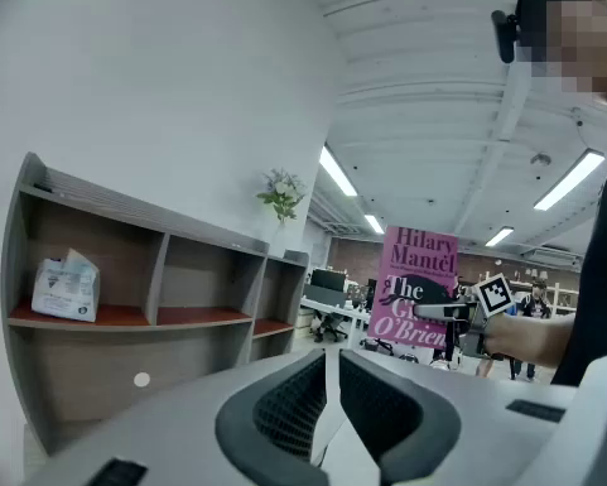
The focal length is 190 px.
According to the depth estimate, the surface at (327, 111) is 1.098 metres from the camera.
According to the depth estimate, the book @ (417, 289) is 0.333 metres from the camera.
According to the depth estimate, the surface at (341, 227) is 4.612 metres from the camera.
